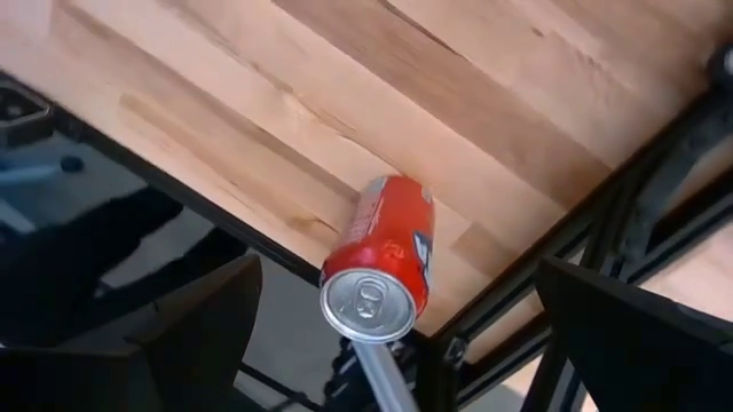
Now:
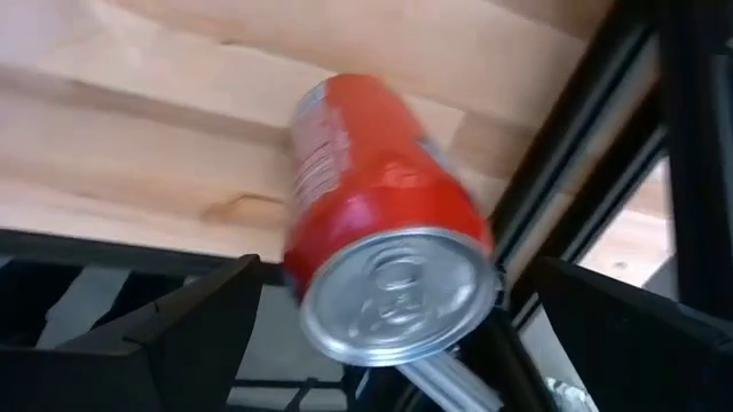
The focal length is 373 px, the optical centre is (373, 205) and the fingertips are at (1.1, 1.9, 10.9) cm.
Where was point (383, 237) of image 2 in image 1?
[372, 271]
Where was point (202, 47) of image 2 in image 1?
[331, 134]
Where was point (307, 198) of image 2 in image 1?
[348, 239]
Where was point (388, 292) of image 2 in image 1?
[364, 298]
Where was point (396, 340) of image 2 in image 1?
[359, 326]
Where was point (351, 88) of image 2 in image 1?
[396, 190]
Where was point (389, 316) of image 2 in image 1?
[360, 311]
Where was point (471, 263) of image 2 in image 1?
[407, 303]
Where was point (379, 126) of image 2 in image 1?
[398, 218]
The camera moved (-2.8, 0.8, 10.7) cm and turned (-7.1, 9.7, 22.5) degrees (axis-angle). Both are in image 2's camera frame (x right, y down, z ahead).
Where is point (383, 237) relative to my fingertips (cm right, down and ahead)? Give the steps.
Same point in image 1: (372, 271)
Lens distortion: small
With the camera's turn undone = (372, 271) rotated by (7.1, -9.7, -22.5) degrees = (327, 233)
Shift in x = 327 - 383 = -56 px
Pixels from centre = 327 - 373 = -46 px
Depth = (focal length * move right - pixels from centre * move ahead) / shift = (373 * (-2.8) - (-46) * 10.7) / (-56) = (-1044.4 - (-492.2)) / (-56) = -552.2 / (-56) = 9.9 cm
Right of the camera = (x - centre x) * depth / focal length = (383 - 373) * 9.9 / 373 = 0.3 cm
Down from the camera = (y - centre y) * depth / focal length = (237 - 205) * 9.9 / 373 = 0.8 cm
Offset = (right, down, depth) - fingertips = (0.3, 0.8, 9.9) - (1.1, 1.9, 10.9) = (-0.8, -1.1, -1.0) cm
Between the fingers? maybe
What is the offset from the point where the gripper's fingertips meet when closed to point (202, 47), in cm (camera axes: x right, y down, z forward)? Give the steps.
Same point in image 1: (331, 134)
Lens distortion: small
With the camera's turn undone = (331, 134) rotated by (7.1, -9.7, -22.5) degrees = (229, 118)
Shift in y = 118 - 47 = 71 px
Pixels from centre = 118 - 205 = -87 px
Depth = (focal length * move down - pixels from centre * move ahead) / shift = (373 * 0.8 - (-87) * 10.7) / 71 = (298.4 - (-930.9)) / 71 = 1229.3 / 71 = 17.3 cm
Right of the camera ≈ -8.1 cm
Down from the camera ≈ -7.4 cm
Offset = (right, down, depth) - fingertips = (-8.1, -7.4, 17.3) - (1.1, 1.9, 10.9) = (-9.2, -9.3, 6.4) cm
Between the fingers? no
